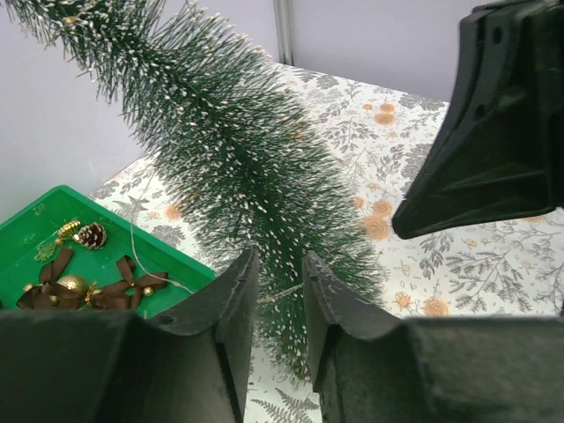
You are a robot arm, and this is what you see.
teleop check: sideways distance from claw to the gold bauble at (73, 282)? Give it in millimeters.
The lateral move that lines the hand up with the gold bauble at (73, 282) is 275 millimeters to the left.
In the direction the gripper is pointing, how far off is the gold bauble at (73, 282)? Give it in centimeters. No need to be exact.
For the fingertips to be even with the gold bauble at (73, 282), the arm must advance 14 centimeters.
